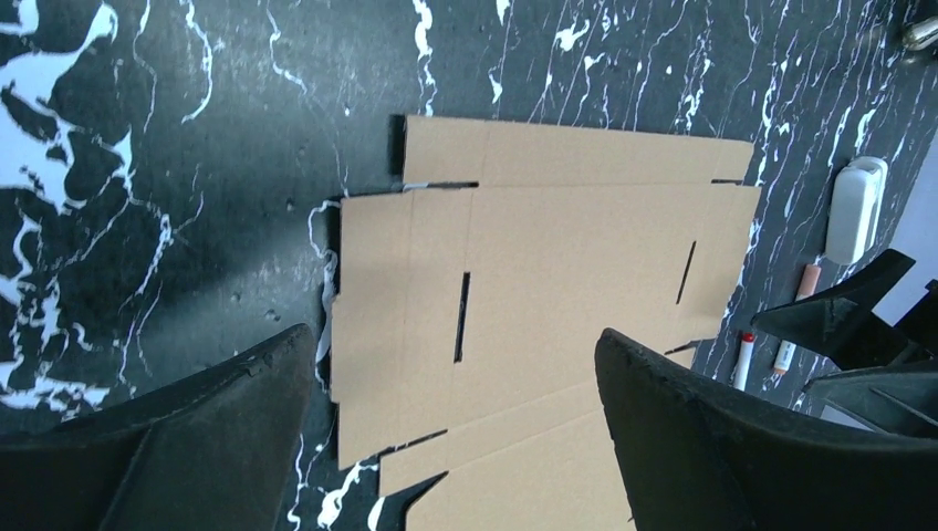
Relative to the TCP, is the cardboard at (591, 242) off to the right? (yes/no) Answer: yes
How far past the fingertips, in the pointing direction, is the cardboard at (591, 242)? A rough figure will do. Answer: 11 centimeters
